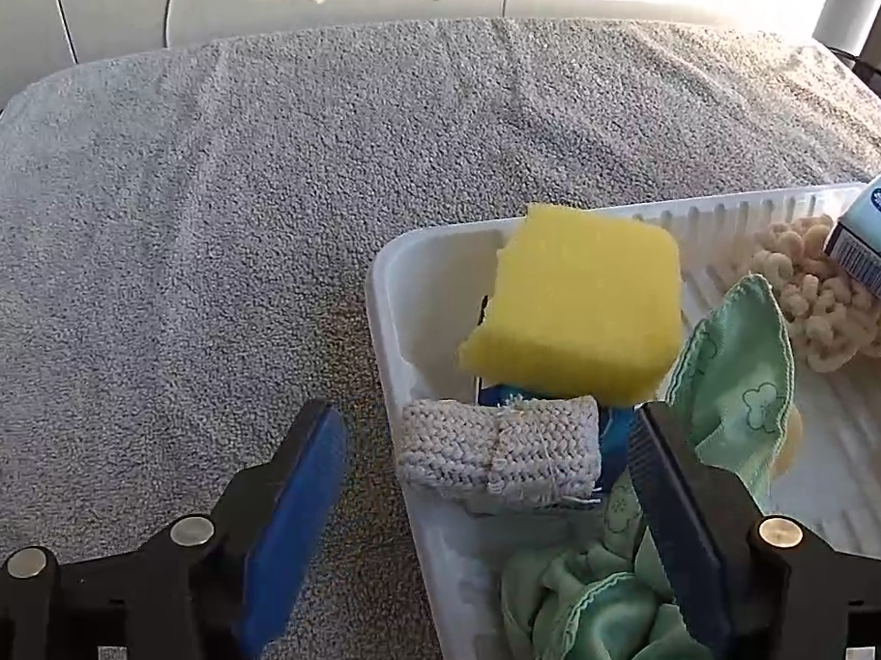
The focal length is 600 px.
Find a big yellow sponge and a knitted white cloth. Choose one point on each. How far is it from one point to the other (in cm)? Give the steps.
Big yellow sponge: at (575, 303), depth ≈ 17.5 cm
Knitted white cloth: at (498, 448), depth ≈ 14.7 cm
Difference across the image ≈ 4.2 cm
Depth difference = 17.5 - 14.7 = 2.8 cm
Total distance = sqrt(difference across the image^2 + depth difference^2) = sqrt(4.2^2 + 2.8^2) = 5.0 cm
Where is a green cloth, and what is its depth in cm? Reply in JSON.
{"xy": [614, 613], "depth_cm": 11.8}
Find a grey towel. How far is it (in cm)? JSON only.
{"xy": [179, 245], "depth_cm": 24.2}
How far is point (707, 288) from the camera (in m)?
0.252
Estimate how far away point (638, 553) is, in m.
0.131
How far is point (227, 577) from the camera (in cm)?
6.7
